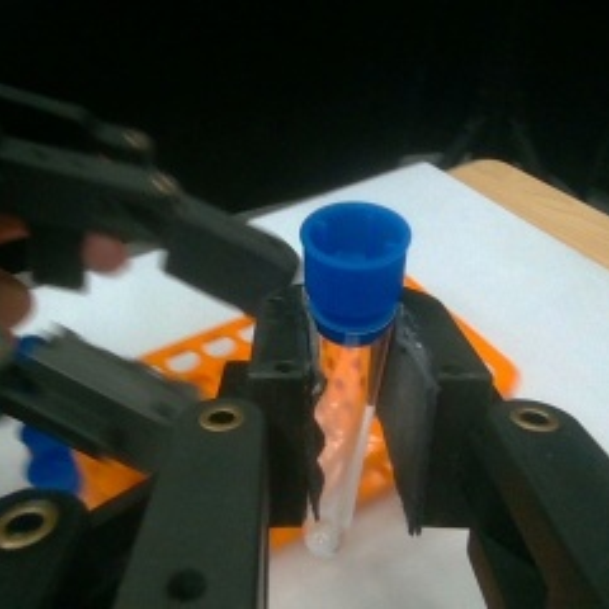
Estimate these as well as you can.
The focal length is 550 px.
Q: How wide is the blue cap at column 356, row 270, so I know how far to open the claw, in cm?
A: Approximately 1.2 centimeters.
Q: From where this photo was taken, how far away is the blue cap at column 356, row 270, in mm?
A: 66 millimeters from the camera.
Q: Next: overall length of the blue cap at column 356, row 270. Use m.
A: around 0.020 meters
